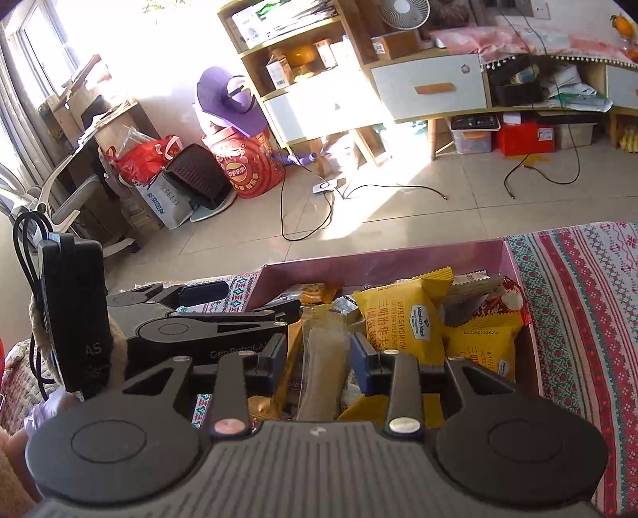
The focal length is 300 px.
the surface at column 402, row 25 range from camera	28.1in
can see the pink box	true
pixel of the long pale snack bar	column 321, row 371
